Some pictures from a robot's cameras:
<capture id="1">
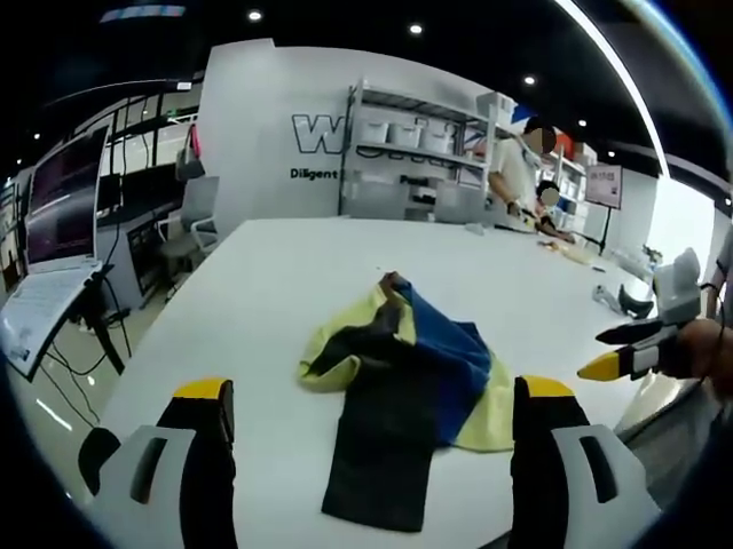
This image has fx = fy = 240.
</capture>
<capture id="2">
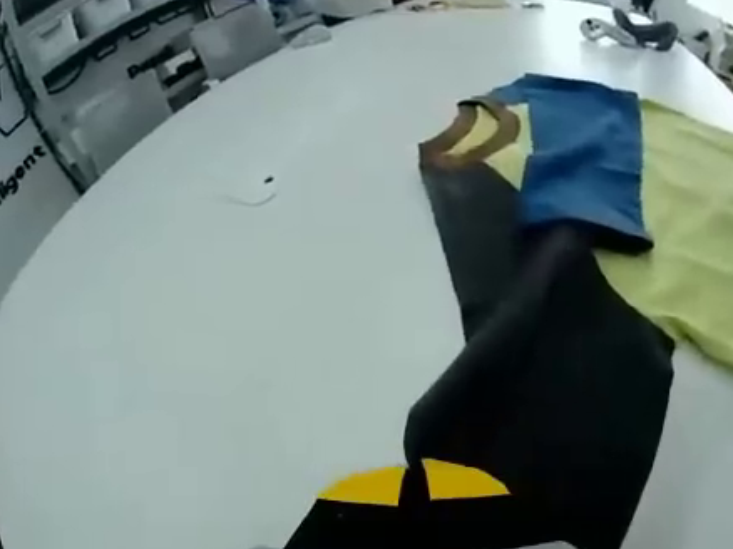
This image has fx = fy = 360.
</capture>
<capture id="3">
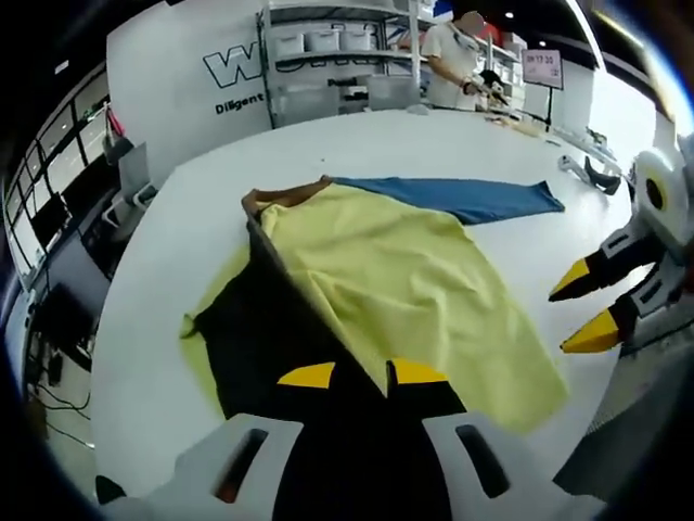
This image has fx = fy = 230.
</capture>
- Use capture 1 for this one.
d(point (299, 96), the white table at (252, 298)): 8.6 ft
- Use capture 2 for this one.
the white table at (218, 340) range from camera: 0.7 ft
